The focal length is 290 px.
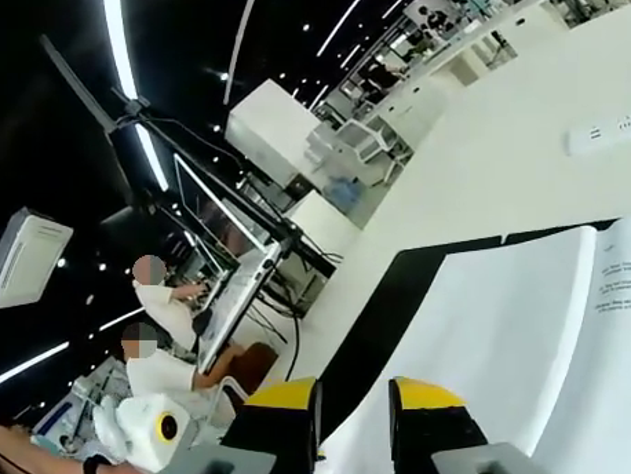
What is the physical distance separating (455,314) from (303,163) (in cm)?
431.0

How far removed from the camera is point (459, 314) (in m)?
0.229

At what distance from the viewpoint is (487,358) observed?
0.170 metres

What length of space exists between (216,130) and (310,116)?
163.6 cm

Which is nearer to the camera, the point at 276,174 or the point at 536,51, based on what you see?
the point at 536,51

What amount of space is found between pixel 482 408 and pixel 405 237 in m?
0.310

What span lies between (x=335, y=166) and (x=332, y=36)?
9.575 feet

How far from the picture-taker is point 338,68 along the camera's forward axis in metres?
4.987

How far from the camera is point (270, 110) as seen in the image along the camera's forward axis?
444.7 cm

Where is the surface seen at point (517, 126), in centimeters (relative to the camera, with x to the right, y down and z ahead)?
(31.1, -18.4, 35.5)

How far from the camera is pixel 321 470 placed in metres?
0.216

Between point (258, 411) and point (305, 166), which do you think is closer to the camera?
point (258, 411)

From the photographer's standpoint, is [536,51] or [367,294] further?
[536,51]

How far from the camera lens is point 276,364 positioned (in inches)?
20.04

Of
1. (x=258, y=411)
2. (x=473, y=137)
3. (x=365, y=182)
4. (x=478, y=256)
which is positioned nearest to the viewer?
(x=258, y=411)

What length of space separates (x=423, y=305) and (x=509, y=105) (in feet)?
1.458

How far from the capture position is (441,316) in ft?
0.815

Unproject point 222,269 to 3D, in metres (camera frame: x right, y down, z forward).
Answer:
(-0.457, 0.152, 1.368)

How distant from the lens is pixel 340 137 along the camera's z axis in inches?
130.69

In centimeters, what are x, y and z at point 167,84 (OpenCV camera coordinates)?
(-186.5, -187.7, 289.4)

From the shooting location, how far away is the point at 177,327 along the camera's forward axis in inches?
70.20

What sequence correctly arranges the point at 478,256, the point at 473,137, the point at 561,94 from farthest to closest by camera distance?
the point at 473,137 > the point at 561,94 > the point at 478,256

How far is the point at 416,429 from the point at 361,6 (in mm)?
6097
